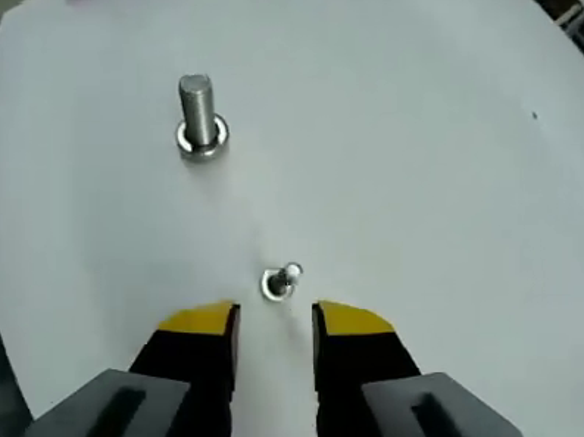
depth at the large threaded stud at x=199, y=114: 16.6 centimeters.
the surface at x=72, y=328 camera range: 15.5 centimeters.
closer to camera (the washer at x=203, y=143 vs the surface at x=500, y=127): The washer at x=203, y=143.
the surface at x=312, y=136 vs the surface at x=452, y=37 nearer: The surface at x=312, y=136.
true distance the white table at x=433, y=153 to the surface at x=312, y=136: 10.7 centimeters.
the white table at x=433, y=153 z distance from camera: 24.2 centimeters.
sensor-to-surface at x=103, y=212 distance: 18.3 centimeters.
